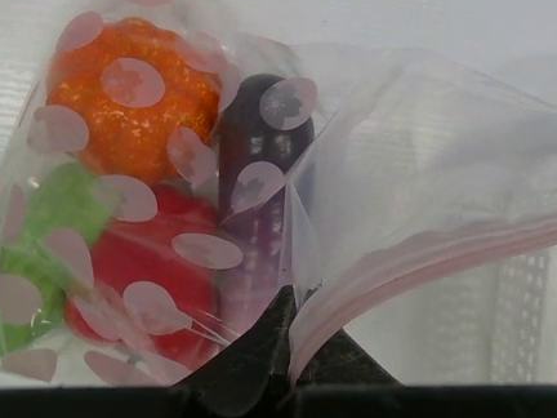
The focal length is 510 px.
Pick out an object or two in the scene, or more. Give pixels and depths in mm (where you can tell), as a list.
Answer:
- pumpkin (127, 101): 253 mm
- pink zipper (475, 243)
- eggplant (262, 165): 260 mm
- green pod (17, 275): 267 mm
- red pepper (152, 249): 248 mm

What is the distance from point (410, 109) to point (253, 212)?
0.137m

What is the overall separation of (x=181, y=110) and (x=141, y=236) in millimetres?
66

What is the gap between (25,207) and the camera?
26.5 centimetres

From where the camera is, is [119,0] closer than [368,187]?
Yes

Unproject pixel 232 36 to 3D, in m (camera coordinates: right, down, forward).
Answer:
(-0.025, -0.097, 0.294)

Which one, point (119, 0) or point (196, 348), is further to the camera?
point (119, 0)

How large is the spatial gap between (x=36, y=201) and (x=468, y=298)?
0.272 metres

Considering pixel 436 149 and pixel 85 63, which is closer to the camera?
pixel 85 63

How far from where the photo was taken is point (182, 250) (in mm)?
247

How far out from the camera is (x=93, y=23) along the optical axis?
0.269 meters

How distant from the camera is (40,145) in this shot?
263 millimetres

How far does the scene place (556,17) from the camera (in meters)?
0.323

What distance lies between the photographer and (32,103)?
0.278 meters

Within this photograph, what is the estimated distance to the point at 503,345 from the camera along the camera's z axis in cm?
33.5

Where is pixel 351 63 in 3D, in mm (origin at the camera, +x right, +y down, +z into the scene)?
(44, -87, 308)

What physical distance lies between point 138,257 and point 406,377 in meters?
0.203

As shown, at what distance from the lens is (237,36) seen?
29.5 cm
